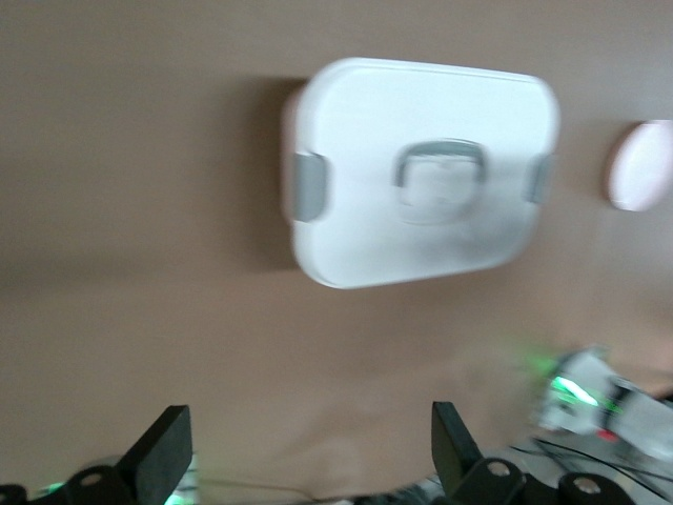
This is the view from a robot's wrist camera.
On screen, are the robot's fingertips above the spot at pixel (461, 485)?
Yes.
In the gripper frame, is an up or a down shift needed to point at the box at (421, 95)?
Shift up.
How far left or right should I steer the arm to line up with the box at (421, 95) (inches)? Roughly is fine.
It's 4 inches right.
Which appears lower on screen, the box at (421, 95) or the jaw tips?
In the picture, the jaw tips appear lower than the box at (421, 95).
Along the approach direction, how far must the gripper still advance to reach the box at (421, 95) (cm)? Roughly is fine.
27 centimetres forward.
